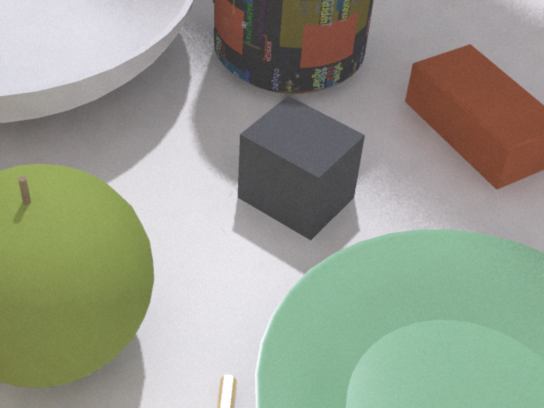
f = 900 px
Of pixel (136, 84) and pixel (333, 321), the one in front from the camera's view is pixel (333, 321).
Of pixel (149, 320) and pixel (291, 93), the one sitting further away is pixel (291, 93).
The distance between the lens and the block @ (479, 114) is 40cm.
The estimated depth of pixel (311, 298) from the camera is 33cm.
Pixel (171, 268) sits 36cm from the camera.
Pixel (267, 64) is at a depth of 43cm.
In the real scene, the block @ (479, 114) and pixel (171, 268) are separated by 15cm, point to point.
